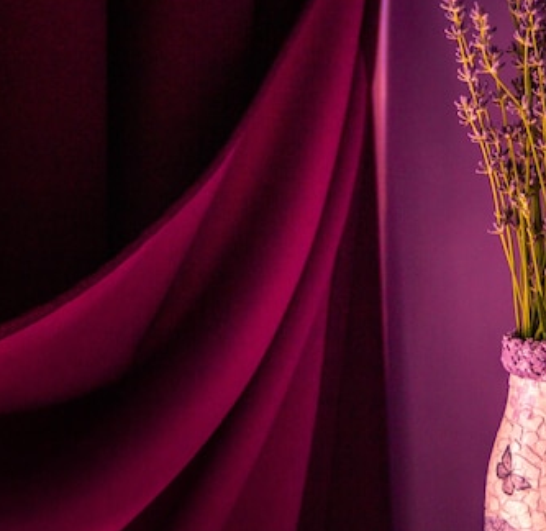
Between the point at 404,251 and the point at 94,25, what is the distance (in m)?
0.55

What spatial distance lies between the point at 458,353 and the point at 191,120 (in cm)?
51

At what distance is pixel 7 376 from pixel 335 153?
453mm

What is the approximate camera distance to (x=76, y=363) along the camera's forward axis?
1.01 m

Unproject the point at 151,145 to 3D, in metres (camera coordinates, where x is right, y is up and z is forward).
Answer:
(-0.12, 0.12, 1.15)

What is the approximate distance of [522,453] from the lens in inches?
37.5

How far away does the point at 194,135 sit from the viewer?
1170mm

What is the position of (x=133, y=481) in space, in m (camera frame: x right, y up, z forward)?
(-0.12, -0.19, 1.03)

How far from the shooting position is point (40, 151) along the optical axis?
1.07m

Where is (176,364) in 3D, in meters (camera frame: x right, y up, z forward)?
(-0.09, -0.09, 1.10)

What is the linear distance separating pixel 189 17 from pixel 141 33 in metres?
0.05

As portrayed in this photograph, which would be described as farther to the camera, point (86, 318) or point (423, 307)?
point (423, 307)

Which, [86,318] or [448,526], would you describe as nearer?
[86,318]

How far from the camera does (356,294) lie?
4.53 ft

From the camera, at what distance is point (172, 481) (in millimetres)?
1135

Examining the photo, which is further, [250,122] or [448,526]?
[448,526]

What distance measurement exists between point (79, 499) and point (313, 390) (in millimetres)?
346

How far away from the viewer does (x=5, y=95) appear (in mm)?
1055

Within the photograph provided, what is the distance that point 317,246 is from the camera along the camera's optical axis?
4.17 feet

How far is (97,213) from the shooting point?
1.12m

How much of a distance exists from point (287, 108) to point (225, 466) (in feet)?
1.24
